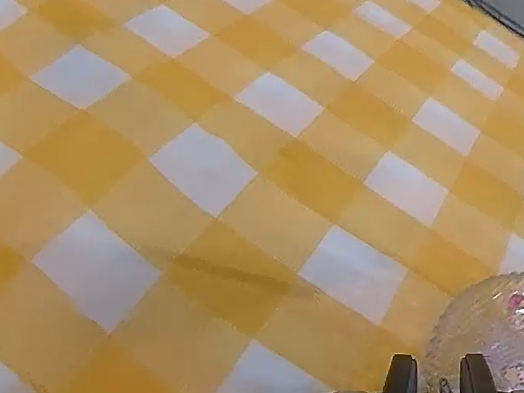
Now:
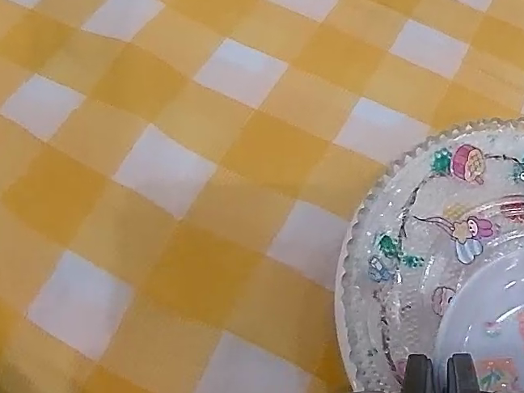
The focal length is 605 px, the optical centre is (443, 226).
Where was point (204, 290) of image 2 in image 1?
out of view
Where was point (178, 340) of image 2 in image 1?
out of view
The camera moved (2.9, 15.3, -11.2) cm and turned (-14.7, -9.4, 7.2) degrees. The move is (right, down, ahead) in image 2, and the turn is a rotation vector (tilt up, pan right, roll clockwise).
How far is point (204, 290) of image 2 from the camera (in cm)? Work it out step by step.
Match in image 1: out of view, so can't triangulate
Depth ≈ 17.6 cm
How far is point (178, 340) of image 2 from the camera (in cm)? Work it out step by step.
Match in image 1: out of view, so can't triangulate
Depth ≈ 16.6 cm
